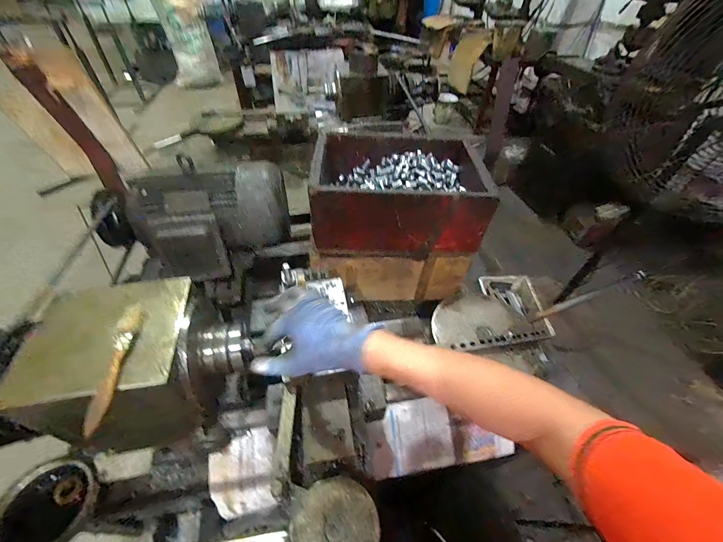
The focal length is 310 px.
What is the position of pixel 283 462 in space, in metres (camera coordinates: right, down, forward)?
(-0.099, 0.244, 0.395)

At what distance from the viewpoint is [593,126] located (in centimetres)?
172.5

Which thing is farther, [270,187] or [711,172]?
[711,172]

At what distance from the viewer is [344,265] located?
2.235 feet

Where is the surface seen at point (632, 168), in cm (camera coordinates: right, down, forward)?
(132.6, -50.2, 151.9)

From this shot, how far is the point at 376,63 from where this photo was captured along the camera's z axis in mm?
1119

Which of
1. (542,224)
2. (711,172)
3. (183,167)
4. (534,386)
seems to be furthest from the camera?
(542,224)

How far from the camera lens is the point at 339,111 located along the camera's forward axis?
1261 mm

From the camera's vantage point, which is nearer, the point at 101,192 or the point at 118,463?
the point at 118,463

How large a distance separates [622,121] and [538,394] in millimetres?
1834

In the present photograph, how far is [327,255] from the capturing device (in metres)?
0.659

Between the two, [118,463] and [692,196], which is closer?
[118,463]

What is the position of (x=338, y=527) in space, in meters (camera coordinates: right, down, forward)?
(-0.027, 0.298, 0.359)

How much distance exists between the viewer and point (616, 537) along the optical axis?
0.743 ft

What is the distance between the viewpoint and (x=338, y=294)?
54.9cm

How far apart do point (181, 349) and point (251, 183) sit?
15.29 inches

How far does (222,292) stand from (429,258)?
0.465m

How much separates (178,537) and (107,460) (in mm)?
178

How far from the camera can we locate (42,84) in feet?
1.997

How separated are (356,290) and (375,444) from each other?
32.8 centimetres

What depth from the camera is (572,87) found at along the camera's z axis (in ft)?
6.132

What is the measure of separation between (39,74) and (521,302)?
1.140 metres

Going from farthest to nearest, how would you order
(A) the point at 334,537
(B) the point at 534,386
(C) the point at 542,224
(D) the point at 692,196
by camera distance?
(C) the point at 542,224 > (D) the point at 692,196 > (A) the point at 334,537 > (B) the point at 534,386
